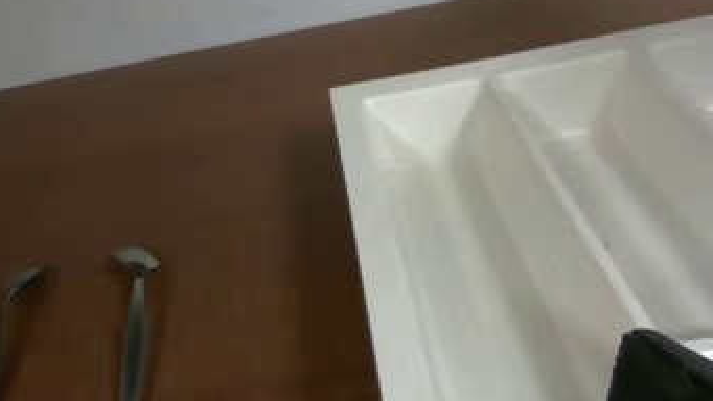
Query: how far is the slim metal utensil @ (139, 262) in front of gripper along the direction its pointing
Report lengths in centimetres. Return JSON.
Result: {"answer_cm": 24.6}
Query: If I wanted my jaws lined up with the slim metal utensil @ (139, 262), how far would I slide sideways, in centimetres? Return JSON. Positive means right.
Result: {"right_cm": -9.1}
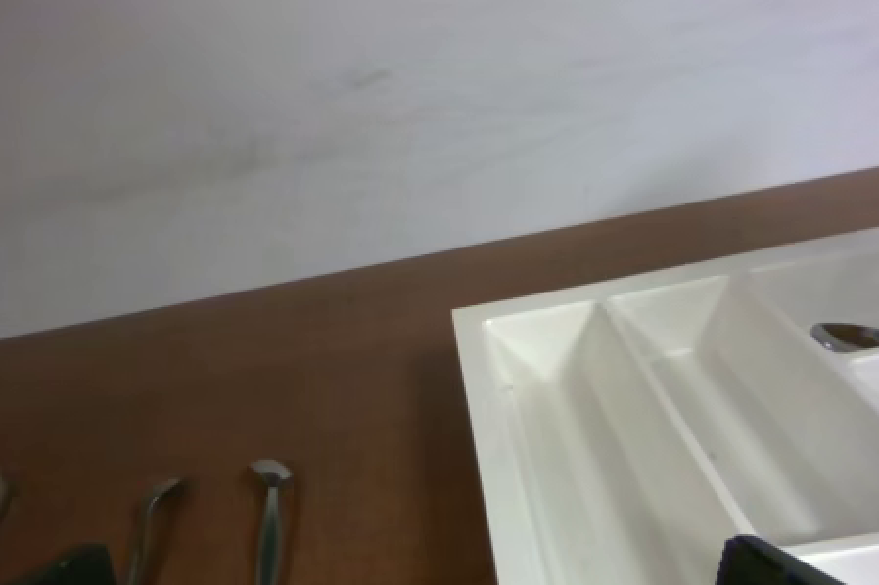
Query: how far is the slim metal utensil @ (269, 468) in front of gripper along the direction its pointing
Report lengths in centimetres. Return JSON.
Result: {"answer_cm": 24.8}
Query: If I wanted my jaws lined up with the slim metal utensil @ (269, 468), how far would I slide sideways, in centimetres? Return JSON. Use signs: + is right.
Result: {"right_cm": -9.3}
